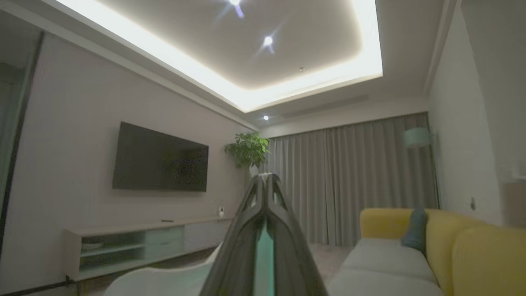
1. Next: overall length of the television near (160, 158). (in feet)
roughly 3.8 ft
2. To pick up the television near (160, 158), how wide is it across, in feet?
roughly 2.3 ft
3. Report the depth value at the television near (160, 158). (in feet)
roughly 7.9 ft
